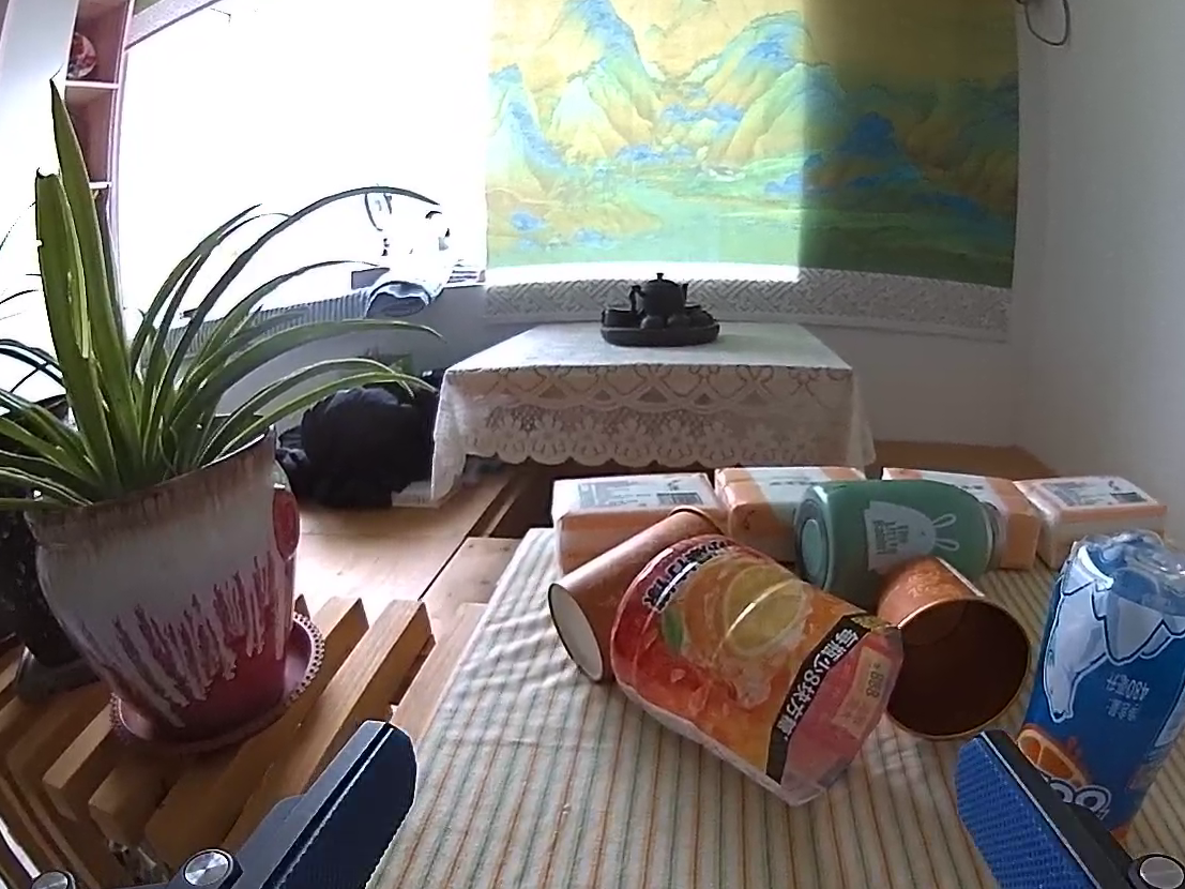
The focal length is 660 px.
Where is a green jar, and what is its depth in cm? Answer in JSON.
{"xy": [898, 527], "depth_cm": 35.5}
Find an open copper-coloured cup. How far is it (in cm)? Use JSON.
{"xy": [952, 661], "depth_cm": 29.3}
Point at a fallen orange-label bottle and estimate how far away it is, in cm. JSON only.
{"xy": [754, 666], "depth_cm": 23.0}
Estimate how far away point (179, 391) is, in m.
0.255
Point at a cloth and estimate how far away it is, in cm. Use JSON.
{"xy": [631, 875], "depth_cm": 21.8}
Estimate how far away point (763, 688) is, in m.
0.225
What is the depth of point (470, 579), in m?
1.058
